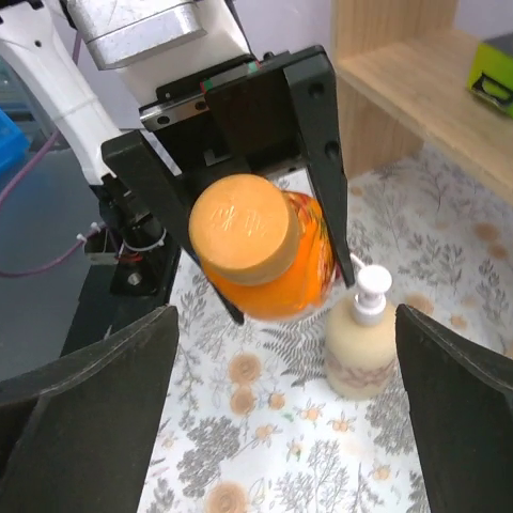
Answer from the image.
**Question:** To bring the cream bottle seen at column 359, row 323 to the orange-brown cap seen at column 243, row 219, should the robot move it toward the left or the right side of the image?
**Answer:** left

**Question:** When the cream bottle seen at column 359, row 323 is moved to the orange bottle seen at column 258, row 235, does it go right or left in the photo?
**Answer:** left

**Question:** To get to the cream bottle seen at column 359, row 323, what vertical direction in the photo does the orange-brown cap seen at column 243, row 219 need to move in?
**Answer:** down

**Question:** To reach where the cream bottle seen at column 359, row 323 sits, must the orange bottle seen at column 258, row 235 move closer to the camera or farther from the camera?
**Answer:** farther

**Question:** In the robot's view, is the orange-brown cap seen at column 243, row 219 narrower than 7.1 centimetres? Write 1 for yes and 0 for no.
**Answer:** 1

**Question:** The orange-brown cap seen at column 243, row 219 is where the cream bottle seen at column 359, row 323 needs to go. Does it have to move closer to the camera or farther from the camera?
**Answer:** closer

